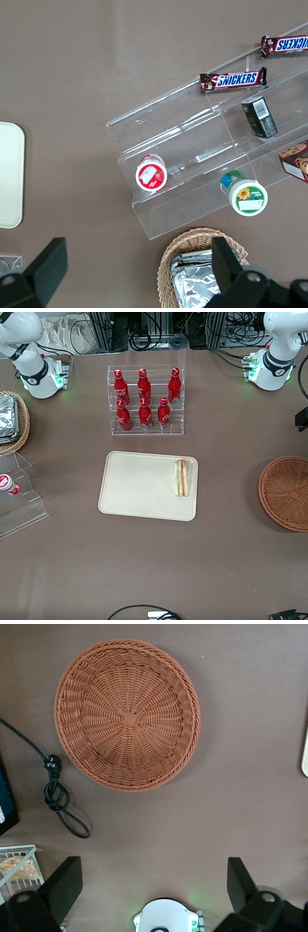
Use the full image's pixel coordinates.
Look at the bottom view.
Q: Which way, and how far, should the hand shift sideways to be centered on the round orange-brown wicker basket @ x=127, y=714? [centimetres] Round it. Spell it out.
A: Left by nine centimetres.
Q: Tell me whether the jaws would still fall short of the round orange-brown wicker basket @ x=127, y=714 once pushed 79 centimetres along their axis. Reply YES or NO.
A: NO.
